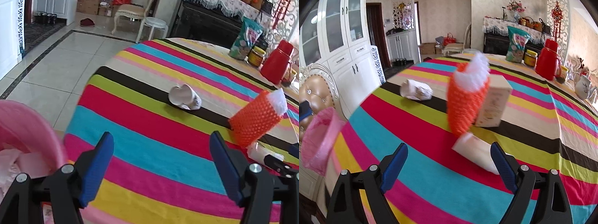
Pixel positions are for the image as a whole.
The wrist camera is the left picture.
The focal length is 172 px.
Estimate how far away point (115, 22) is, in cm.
266.2
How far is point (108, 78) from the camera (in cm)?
40.1
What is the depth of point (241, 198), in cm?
6.2
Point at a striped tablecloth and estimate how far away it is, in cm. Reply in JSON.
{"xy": [162, 159], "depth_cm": 26.7}
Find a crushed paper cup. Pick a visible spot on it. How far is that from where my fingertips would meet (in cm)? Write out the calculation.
Where the fingertips would meet: at (161, 136), depth: about 13.1 cm
Crushed paper cup: at (185, 99), depth: about 36.0 cm
Ahead = object depth - fingertip depth = 36.0 - 13.1 = 22.9 cm
Right of the fingertips: about 4.9 cm
Down from the fingertips: about -1.8 cm
Distance = sqrt(ahead^2 + right^2 + down^2) = sqrt(22.9^2 + 4.9^2 + (-1.8)^2) = 23.5 cm
